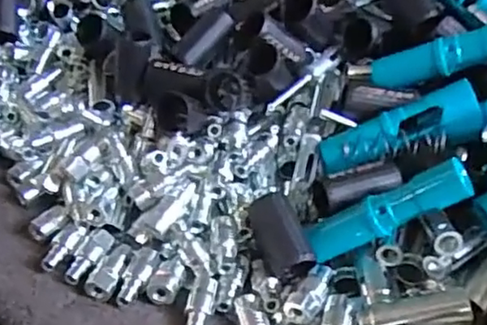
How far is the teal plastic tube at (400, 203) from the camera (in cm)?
43.9
